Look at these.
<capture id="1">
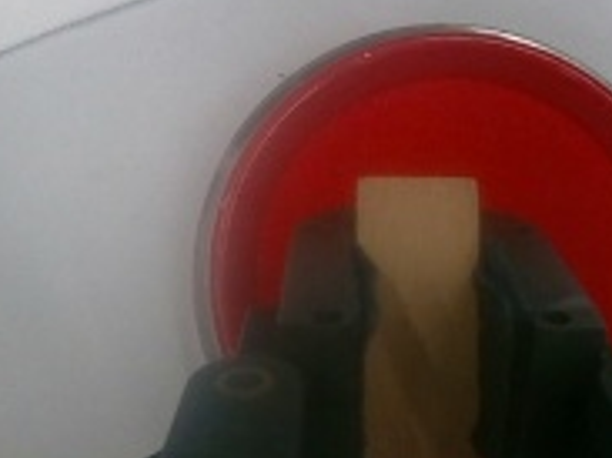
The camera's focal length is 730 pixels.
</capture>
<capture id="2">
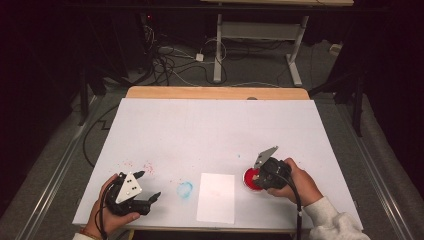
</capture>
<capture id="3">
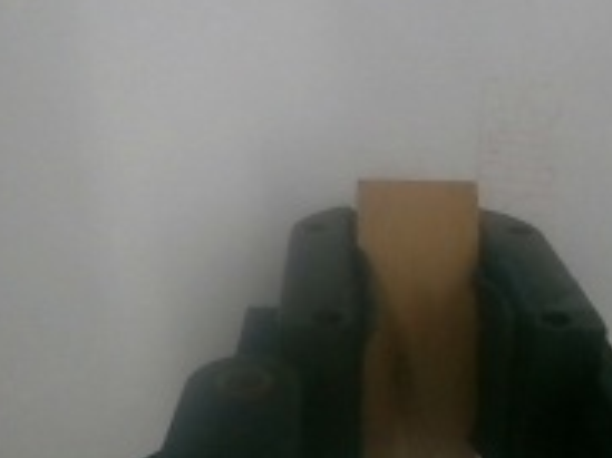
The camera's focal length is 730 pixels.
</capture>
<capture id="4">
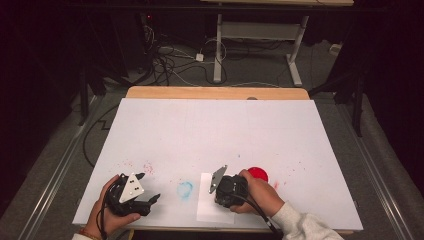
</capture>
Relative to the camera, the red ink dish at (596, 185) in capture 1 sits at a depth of 4.5 inches.
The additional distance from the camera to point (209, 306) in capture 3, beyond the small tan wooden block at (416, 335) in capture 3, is 0.9 inches.
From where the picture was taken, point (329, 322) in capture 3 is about 2.9 inches away.
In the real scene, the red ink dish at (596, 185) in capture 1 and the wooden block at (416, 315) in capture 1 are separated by 1.7 inches, point to point.
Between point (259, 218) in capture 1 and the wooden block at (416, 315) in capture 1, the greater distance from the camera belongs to point (259, 218) in capture 1.
